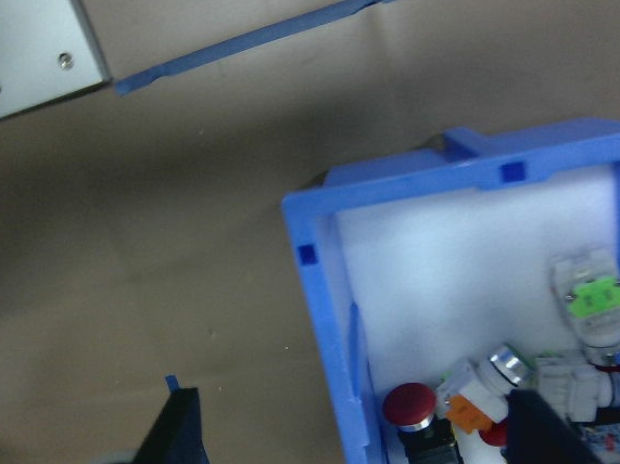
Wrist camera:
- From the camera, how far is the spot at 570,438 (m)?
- About 0.114 m
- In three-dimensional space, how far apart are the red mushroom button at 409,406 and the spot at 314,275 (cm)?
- About 16.7 cm
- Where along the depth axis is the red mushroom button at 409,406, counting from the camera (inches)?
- About 13.7 in
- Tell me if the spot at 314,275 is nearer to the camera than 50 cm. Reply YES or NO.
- YES
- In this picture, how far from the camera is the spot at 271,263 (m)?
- About 0.384 m
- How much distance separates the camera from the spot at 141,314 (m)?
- About 0.408 m
